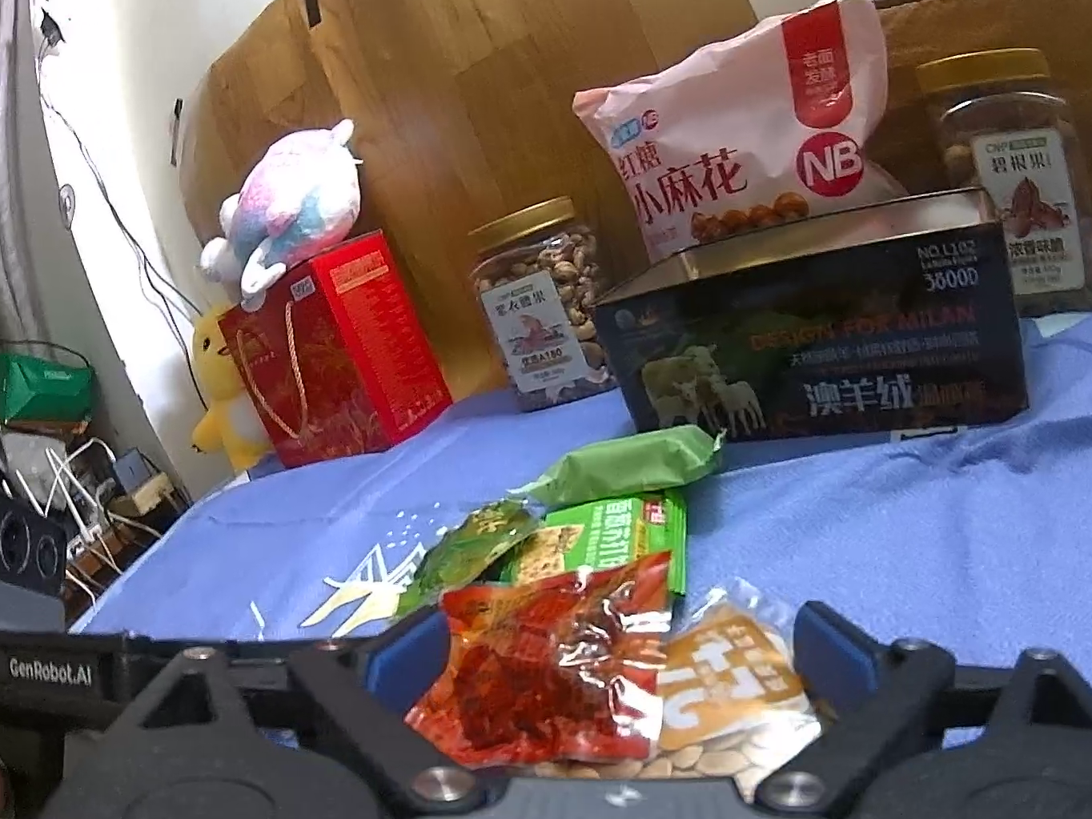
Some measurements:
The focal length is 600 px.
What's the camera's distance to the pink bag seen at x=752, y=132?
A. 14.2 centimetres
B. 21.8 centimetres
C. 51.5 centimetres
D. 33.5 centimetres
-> D.
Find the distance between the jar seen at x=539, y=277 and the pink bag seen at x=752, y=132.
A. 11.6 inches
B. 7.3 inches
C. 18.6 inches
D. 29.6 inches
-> B.
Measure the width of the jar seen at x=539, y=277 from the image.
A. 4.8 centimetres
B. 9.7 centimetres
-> B.
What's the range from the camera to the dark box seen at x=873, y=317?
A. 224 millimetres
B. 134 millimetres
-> A.
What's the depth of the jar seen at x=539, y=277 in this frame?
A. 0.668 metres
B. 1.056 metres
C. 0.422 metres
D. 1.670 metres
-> C.
